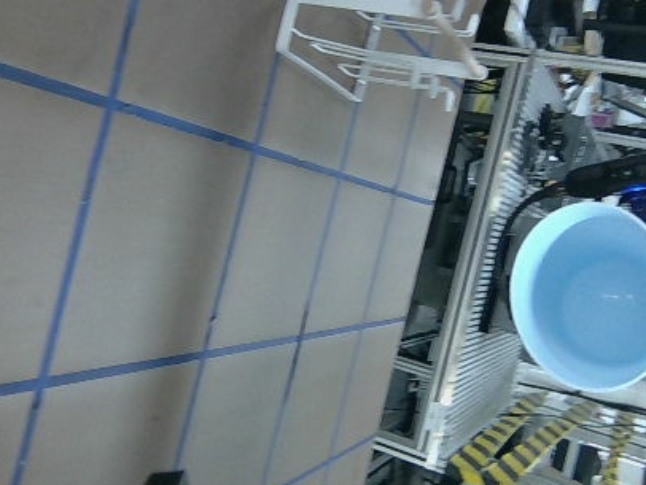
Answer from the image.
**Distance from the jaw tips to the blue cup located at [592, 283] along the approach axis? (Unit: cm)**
About 27.1 cm.

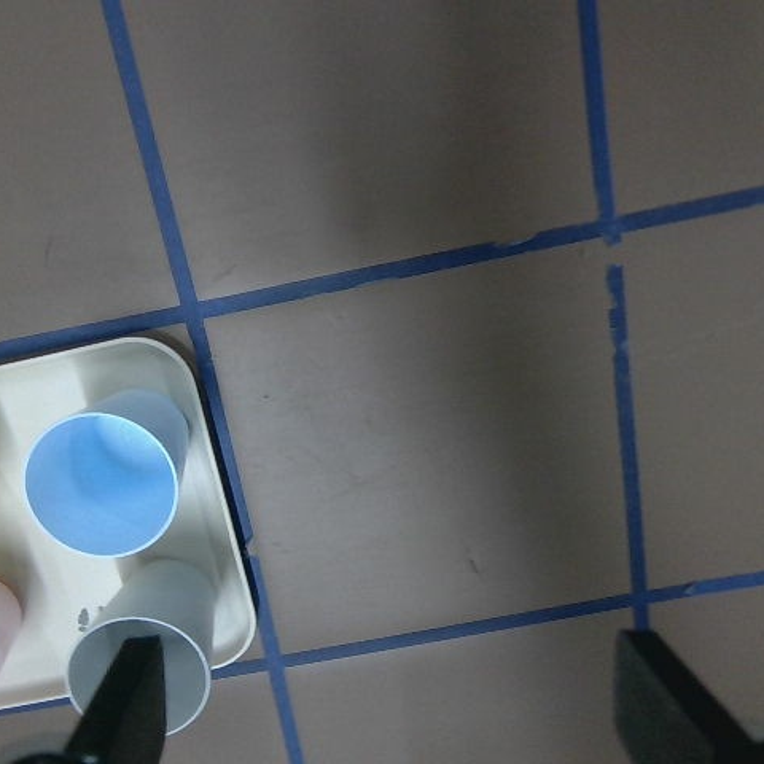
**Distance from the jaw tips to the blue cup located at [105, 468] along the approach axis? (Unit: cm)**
About 26.5 cm.

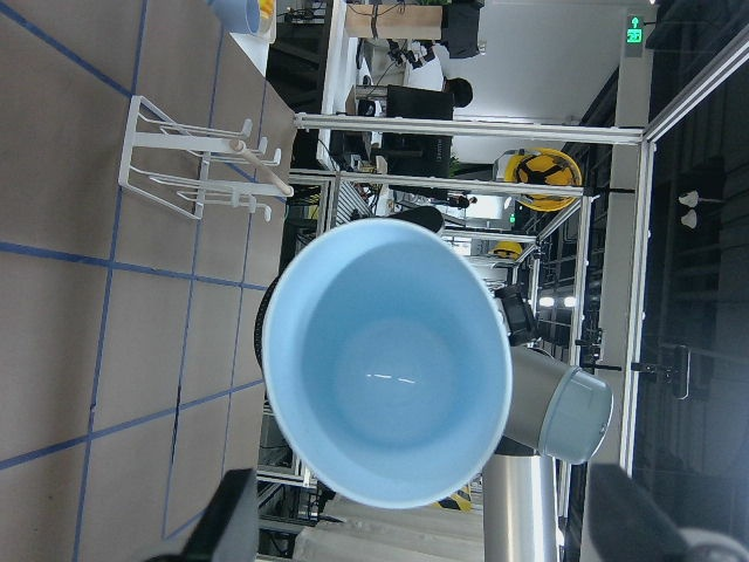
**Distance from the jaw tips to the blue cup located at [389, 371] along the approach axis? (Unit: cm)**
About 4.7 cm.

